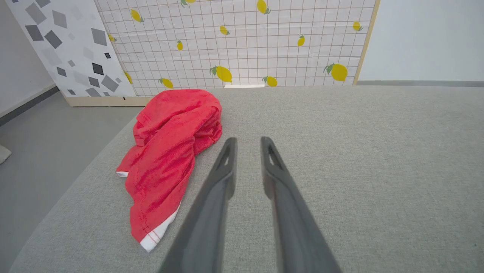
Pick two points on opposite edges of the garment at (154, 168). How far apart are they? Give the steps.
Actual span ~ 24.6 cm
Edge pixels: (130, 213), (199, 89)
Apparent span = sqrt((199 - 130)**2 + (213 - 89)**2) = 142 px
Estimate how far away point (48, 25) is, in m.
0.940
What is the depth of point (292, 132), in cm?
33.3
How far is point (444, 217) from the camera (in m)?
0.202
